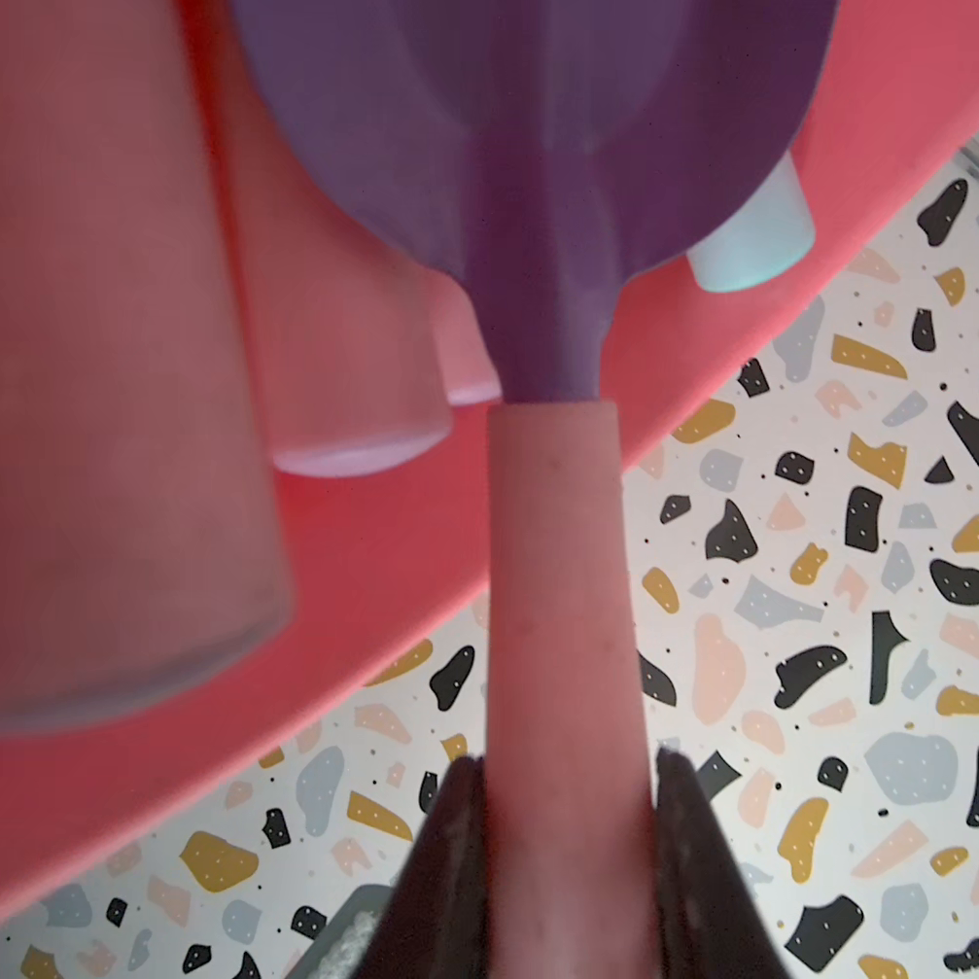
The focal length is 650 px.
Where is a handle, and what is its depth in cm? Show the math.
Pixel: (568, 742)
Edge pixels: (488, 693), (639, 689)
Apparent span = √((639 - 488)² + (693 - 689)²) = 151 px
Actual span ≈ 1.9 cm
Depth = focal length · actual span / apparent span = 650 · 1.9 / 151 = 8.2 cm
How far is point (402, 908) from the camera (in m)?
0.07
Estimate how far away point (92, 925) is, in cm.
52.8
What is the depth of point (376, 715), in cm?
51.0
